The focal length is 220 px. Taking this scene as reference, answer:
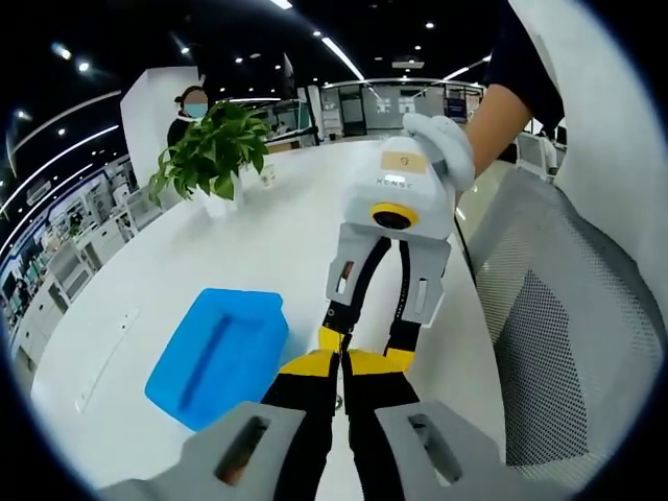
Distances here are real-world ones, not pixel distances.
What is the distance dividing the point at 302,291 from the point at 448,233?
0.731 feet

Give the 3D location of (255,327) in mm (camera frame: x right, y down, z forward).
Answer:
(-106, 97, 255)

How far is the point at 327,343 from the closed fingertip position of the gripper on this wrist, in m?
0.050

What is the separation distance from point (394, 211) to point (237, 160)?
55.1 centimetres

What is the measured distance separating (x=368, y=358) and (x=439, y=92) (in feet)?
21.941

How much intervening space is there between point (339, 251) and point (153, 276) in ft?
1.622

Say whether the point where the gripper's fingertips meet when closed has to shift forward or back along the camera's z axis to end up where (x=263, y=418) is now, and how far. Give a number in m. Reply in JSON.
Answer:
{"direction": "back", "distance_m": 0.067}

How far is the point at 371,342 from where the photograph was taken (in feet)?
0.729

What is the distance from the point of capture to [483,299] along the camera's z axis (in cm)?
25.1

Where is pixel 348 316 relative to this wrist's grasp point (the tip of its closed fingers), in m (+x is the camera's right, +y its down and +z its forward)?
(0.004, -0.009, 0.047)

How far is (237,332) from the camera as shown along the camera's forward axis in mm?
250

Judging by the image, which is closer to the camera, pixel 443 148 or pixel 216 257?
pixel 443 148

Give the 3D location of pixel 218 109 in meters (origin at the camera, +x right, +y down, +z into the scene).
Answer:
(-0.336, -0.399, 0.456)

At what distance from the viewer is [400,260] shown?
1.083 feet

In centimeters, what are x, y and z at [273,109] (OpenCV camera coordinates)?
(-170.8, -376.9, 479.2)

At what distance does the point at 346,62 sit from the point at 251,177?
5002 mm

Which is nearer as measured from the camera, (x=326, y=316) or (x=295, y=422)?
(x=295, y=422)

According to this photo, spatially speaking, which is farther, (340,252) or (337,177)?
(337,177)

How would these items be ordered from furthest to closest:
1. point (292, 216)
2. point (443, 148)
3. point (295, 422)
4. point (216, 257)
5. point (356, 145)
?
1. point (356, 145)
2. point (292, 216)
3. point (216, 257)
4. point (443, 148)
5. point (295, 422)

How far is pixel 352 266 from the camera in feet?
0.563

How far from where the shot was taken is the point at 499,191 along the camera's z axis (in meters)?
0.260

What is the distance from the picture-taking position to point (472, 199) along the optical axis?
8.293 feet

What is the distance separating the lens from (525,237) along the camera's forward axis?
0.213m

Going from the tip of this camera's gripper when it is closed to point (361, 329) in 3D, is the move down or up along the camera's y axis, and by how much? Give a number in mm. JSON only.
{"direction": "down", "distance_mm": 30}

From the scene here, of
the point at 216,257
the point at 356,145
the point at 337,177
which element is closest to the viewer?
the point at 216,257

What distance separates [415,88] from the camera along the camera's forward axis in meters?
4.421

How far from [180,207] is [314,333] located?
3.338 ft
